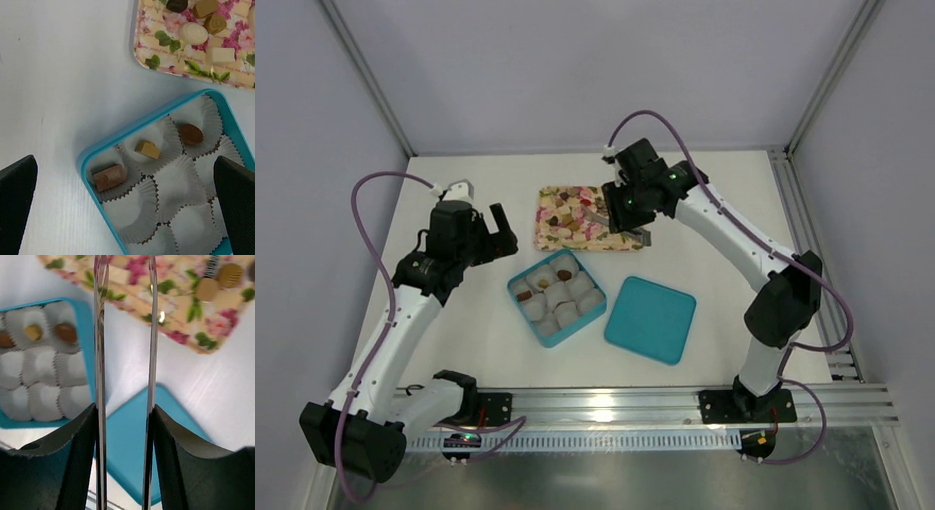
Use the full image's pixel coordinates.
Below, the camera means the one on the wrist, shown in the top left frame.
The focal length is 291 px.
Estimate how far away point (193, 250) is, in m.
0.348
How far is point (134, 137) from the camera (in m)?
0.352
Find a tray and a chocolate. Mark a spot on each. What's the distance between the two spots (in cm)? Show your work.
Tray: at (149, 61), depth ≈ 36.0 cm
Chocolate: at (205, 7), depth ≈ 36.1 cm
Offset in the image plane ≈ 9.8 cm
Depth offset = 36.1 − 36.0 = 0.1 cm
Distance = √(offset in the image plane² + depth offset²) = √(9.8² + 0.1²) = 9.8 cm
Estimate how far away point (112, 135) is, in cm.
33.5
